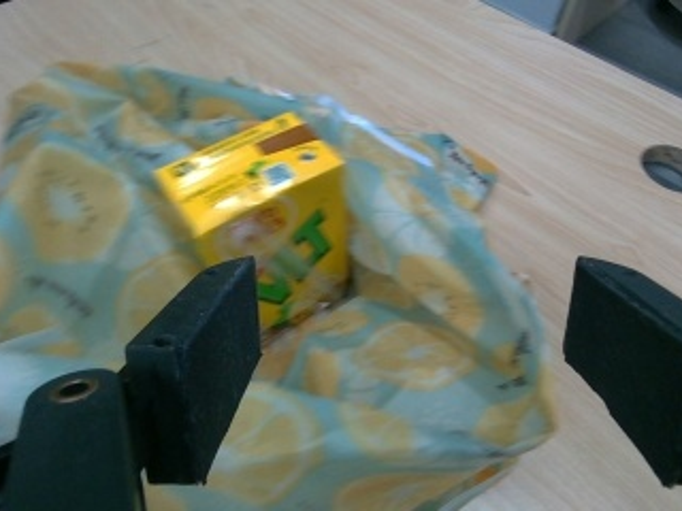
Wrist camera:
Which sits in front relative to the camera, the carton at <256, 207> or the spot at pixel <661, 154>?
the carton at <256, 207>
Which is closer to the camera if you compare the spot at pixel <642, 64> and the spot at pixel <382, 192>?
the spot at pixel <382, 192>
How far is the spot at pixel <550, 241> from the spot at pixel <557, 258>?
approx. 0.013 meters
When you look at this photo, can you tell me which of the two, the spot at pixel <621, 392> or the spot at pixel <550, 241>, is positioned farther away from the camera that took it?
the spot at pixel <550, 241>
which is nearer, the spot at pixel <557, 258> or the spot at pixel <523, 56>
the spot at pixel <557, 258>
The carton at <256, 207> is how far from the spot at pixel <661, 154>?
approx. 0.323 meters
